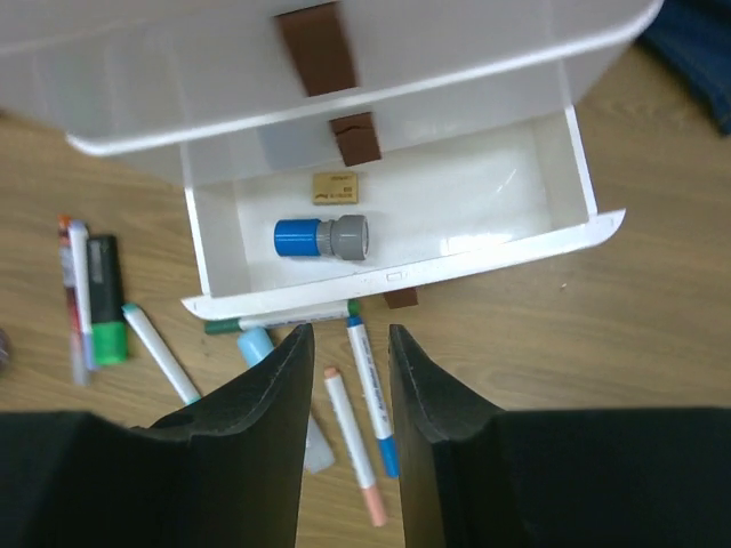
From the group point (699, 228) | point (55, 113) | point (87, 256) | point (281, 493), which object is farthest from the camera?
point (87, 256)

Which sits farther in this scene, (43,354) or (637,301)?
(43,354)

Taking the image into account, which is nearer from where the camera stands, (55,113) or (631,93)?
(55,113)

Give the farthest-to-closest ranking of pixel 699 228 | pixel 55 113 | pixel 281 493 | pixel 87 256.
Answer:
pixel 87 256 → pixel 699 228 → pixel 55 113 → pixel 281 493

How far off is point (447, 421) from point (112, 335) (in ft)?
1.17

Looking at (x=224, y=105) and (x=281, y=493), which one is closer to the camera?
(x=281, y=493)

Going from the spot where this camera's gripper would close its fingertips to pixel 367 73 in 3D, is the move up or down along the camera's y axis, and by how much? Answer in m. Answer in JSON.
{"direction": "up", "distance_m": 0.101}

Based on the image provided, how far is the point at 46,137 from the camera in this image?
0.38m

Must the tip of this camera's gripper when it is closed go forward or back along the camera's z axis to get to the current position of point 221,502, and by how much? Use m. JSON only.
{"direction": "back", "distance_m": 0.091}

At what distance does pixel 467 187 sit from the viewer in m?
0.34

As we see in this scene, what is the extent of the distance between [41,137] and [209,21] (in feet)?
1.12

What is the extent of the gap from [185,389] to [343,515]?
0.16m

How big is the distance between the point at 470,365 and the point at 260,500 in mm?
280

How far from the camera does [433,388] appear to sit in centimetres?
9.1

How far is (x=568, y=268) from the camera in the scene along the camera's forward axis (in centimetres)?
32.6

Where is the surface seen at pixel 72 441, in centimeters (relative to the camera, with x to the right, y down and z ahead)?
(-2.2, 1.2, 3.3)

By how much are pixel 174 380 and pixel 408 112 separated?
273mm

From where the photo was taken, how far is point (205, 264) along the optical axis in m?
0.28

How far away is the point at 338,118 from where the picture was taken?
0.21 m

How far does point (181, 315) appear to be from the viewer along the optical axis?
1.191ft

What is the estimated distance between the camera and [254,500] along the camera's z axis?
0.07m

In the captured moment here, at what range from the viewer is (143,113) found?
7.34 inches

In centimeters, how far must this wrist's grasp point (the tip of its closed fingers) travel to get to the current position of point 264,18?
10.4

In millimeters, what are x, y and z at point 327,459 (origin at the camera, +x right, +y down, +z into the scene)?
(-31, 137, 334)

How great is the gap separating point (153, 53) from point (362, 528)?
337 mm

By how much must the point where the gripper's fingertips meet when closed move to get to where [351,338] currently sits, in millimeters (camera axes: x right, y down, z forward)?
(-7, 27, 188)

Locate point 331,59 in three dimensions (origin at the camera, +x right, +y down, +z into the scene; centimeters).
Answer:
(-1.3, -7.5, 15.5)
